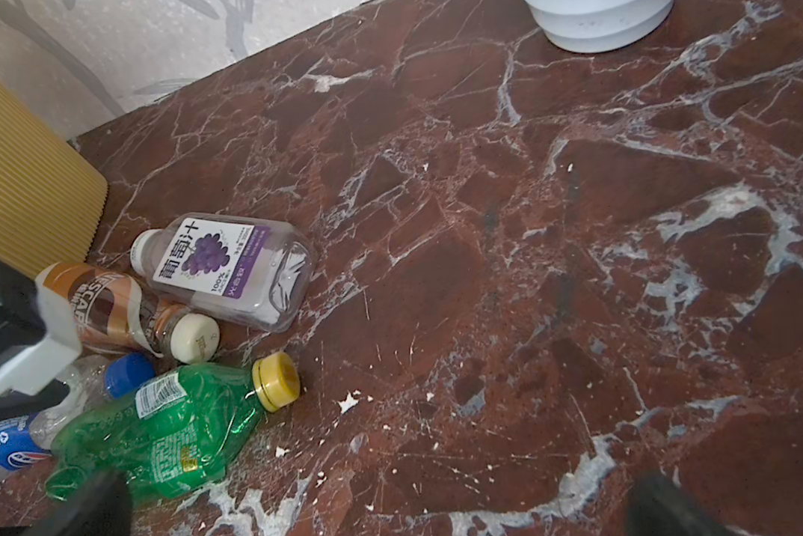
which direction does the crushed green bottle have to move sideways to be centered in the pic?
Right
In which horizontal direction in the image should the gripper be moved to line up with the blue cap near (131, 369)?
Left
